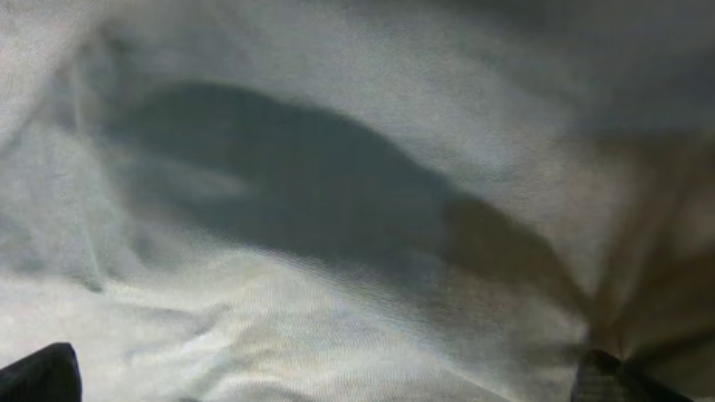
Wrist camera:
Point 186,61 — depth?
By my estimate, point 186,61 is 11.0 cm from the camera.

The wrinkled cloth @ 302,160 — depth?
By my estimate, the wrinkled cloth @ 302,160 is 11.6 cm from the camera.

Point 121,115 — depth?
By my estimate, point 121,115 is 12.0 cm from the camera.

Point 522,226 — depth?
By my estimate, point 522,226 is 11.2 cm from the camera.

